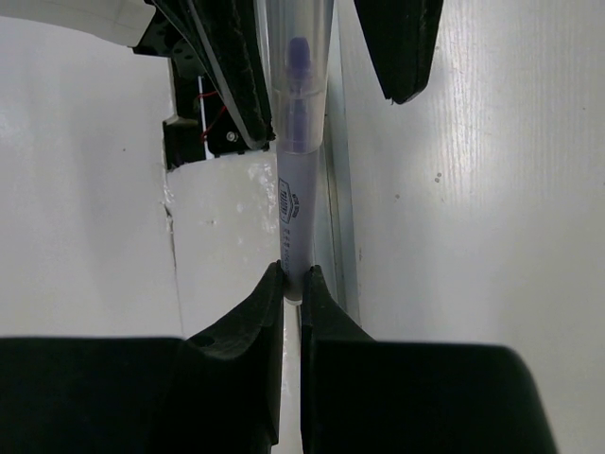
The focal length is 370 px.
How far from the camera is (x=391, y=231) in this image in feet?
1.181

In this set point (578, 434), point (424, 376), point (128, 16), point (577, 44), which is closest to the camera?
point (424, 376)

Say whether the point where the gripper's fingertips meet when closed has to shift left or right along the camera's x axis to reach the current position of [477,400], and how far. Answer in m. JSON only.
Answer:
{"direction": "right", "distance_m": 0.020}

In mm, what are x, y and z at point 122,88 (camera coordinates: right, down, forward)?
(-226, -163, 440)

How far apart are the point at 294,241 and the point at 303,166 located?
30mm

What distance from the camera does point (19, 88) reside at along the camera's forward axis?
49.1 cm

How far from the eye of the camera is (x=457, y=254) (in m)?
0.343

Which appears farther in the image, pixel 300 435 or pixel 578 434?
pixel 578 434

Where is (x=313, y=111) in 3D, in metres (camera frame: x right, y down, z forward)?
(0.001, -0.025, 0.083)

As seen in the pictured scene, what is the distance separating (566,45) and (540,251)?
173 mm

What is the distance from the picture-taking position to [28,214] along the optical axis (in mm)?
504

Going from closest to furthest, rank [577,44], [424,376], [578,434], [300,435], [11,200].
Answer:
[424,376]
[300,435]
[577,44]
[578,434]
[11,200]

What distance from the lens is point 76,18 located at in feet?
0.768

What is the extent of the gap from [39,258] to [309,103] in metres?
0.569

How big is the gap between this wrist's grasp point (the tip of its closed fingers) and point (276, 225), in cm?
24.5

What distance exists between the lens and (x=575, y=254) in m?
0.314

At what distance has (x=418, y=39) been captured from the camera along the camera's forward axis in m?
0.085

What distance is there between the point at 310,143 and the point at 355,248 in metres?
0.290

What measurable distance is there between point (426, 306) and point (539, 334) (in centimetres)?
9.8

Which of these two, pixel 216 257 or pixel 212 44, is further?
pixel 216 257

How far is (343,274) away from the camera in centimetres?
37.8

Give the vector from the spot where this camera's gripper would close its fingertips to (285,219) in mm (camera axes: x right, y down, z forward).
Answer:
(-2, -20, -39)

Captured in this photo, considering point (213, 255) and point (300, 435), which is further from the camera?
point (213, 255)

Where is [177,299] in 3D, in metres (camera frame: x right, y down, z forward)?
(-0.158, 0.089, 0.439)

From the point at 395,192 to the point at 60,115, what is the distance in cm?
43.4

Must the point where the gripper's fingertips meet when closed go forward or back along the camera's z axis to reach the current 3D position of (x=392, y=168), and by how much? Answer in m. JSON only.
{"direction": "forward", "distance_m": 0.206}

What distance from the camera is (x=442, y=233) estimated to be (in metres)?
0.346
